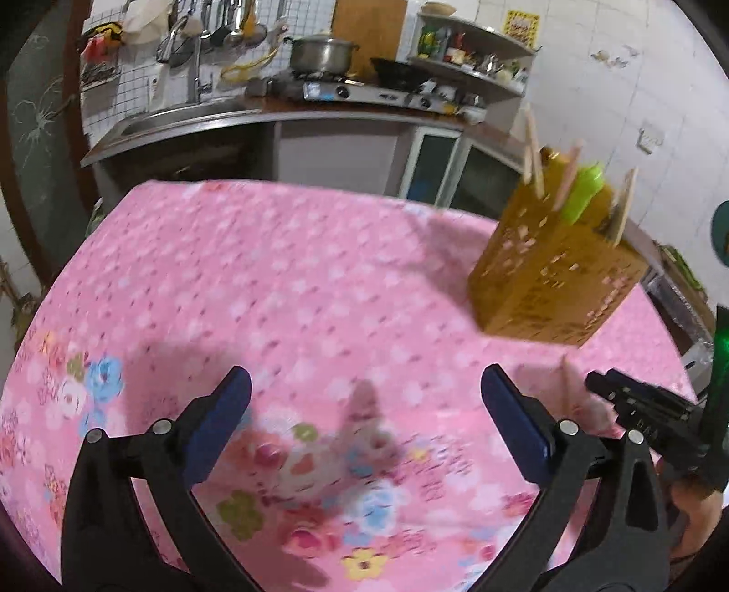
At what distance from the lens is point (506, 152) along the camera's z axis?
102.6 cm

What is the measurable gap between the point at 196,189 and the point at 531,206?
39.3cm

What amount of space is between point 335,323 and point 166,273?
0.166 m

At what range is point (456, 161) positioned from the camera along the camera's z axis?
1.268 meters

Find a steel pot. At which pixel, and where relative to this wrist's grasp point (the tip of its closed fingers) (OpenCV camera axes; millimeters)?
[323, 51], offset (-148, -913, 619)

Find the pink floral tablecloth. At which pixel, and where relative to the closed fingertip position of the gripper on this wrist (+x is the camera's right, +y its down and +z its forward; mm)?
(282, 292), offset (-68, -33, 100)

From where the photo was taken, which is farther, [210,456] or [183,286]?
[183,286]

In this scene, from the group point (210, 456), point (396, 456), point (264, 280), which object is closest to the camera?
point (210, 456)

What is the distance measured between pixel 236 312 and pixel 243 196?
19.1 cm

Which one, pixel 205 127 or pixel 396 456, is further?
pixel 205 127

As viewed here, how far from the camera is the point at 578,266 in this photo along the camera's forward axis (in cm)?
17.9

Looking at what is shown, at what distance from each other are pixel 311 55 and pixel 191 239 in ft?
3.135

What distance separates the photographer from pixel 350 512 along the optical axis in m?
0.126

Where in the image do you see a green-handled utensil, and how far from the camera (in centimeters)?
(580, 196), 13.6 centimeters

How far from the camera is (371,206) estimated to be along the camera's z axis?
35.6 cm

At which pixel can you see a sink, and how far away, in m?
(182, 113), 0.682 m

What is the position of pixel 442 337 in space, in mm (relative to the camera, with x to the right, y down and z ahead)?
(66, 40, 230)

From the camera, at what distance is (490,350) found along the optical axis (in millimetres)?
230

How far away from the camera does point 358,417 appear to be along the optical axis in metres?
0.170

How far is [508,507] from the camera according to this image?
0.133 metres

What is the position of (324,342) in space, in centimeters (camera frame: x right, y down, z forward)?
(-2.9, 3.9, 20.5)

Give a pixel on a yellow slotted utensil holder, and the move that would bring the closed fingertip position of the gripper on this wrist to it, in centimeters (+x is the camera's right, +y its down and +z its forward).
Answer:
(555, 278), offset (15.5, -4.5, 6.0)
